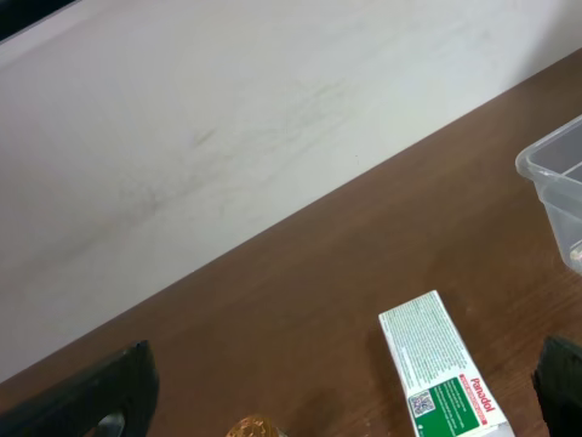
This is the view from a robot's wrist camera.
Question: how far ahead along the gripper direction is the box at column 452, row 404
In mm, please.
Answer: Approximately 87 mm

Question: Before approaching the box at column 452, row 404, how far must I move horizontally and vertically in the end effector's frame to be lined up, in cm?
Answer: Right: 6.0 cm, down: 12.6 cm

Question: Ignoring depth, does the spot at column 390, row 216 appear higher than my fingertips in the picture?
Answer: Yes

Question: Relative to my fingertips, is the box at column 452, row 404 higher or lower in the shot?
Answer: Lower

